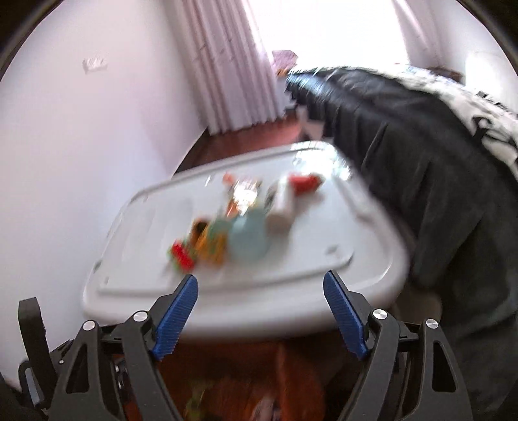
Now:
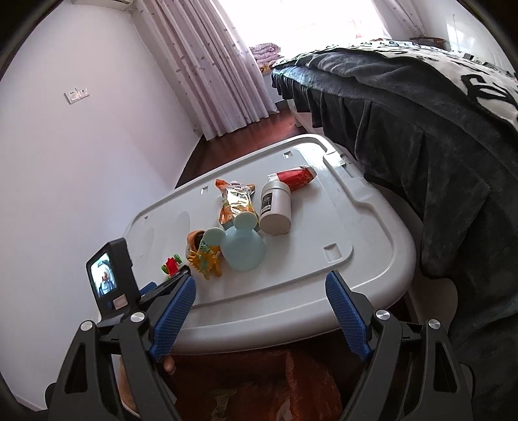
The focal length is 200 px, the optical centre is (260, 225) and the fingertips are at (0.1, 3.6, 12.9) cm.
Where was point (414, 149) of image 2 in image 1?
[419, 173]
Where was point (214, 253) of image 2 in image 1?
[219, 243]
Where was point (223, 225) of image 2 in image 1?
[230, 218]
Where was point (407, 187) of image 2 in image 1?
[406, 206]
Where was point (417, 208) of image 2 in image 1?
[413, 225]
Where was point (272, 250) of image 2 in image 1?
[275, 246]
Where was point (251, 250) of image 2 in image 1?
[255, 244]
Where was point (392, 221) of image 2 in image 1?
[390, 234]
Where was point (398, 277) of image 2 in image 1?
[391, 284]
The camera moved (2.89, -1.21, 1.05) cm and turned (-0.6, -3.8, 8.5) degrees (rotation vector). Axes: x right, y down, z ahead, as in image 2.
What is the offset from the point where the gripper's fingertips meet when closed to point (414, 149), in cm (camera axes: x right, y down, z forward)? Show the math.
Match in image 1: (419, 173)
Lens distortion: too large to triangulate
Depth by eye ≈ 18.0 cm
Right of the camera ≈ 19.2 cm
Down from the camera ≈ -9.5 cm
From the fingertips = (right, down, depth) - fingertips = (19.2, -9.5, 18.0) - (0.1, 3.6, 12.9) = (19.1, -13.1, 5.1) cm
Between the fingers? no
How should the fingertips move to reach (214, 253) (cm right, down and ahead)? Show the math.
Match in image 1: (219, 243)
Lens distortion: small
Corrected for the turn = (219, 243) rotated by (0.6, 3.8, -8.5) degrees = (236, 246)
Disparity in x = 236 - 214 = 22 px
Pixels from centre = 236 - 260 = -24 px
Depth = (focal length * move right - pixels from centre * move ahead) / disparity = (200 * 2.89 - (-24) * 1.05) / 22 = (578 - (-25.2)) / 22 = 603.2 / 22 = 27.4 cm
Right of the camera ≈ -6.5 cm
Down from the camera ≈ 4.0 cm
From the fingertips = (right, down, depth) - fingertips = (-6.5, 4.0, 27.4) - (0.1, 3.6, 12.9) = (-6.6, 0.4, 14.5) cm
Between the fingers? no
